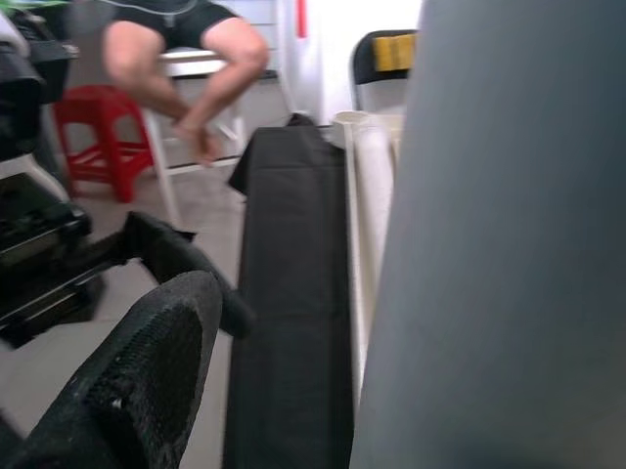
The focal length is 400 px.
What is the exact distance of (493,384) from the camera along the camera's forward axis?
6.6 centimetres

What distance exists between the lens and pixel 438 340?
7.0 centimetres

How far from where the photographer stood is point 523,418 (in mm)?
66

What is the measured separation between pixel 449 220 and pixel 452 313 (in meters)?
0.016

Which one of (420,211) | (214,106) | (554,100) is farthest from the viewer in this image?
(214,106)

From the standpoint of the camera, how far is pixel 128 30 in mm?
966

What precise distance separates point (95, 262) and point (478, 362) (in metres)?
0.167

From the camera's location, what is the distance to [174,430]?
0.234ft

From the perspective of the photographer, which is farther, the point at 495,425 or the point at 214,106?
the point at 214,106

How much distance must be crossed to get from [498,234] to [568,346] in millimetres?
19

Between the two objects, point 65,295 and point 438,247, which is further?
point 65,295

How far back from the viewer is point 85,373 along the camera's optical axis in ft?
0.208

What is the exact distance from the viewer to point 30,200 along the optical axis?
0.152m

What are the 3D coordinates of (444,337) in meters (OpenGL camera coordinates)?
(0.023, -0.019, -0.069)

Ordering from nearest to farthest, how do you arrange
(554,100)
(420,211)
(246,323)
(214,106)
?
(554,100)
(420,211)
(246,323)
(214,106)

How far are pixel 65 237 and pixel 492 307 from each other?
16.1 centimetres

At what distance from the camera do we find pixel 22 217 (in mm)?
147

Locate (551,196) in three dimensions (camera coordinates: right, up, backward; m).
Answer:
(0.032, 0.005, -0.053)

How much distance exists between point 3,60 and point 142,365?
132 mm

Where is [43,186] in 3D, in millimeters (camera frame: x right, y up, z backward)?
(-109, 18, -159)

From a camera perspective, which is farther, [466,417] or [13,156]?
[13,156]

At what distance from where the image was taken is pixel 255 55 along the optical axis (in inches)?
40.40

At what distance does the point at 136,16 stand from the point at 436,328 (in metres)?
1.189
